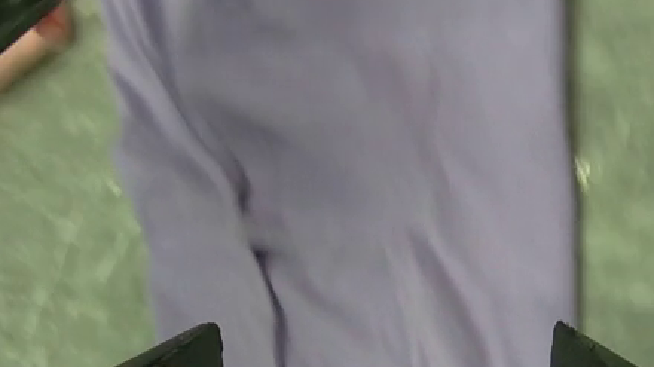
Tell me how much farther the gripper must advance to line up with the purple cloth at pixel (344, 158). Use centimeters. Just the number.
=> 16.0
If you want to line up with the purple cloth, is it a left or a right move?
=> left
